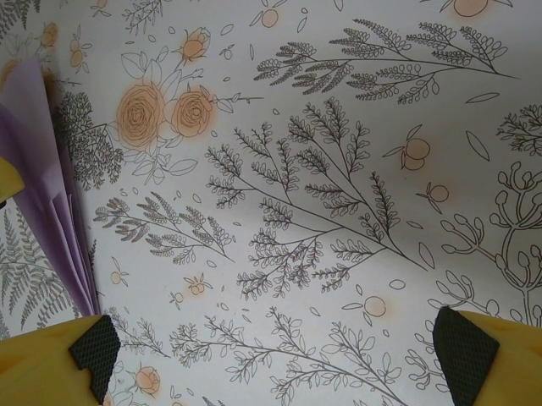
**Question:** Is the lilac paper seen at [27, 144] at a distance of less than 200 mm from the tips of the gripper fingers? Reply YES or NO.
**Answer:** NO.

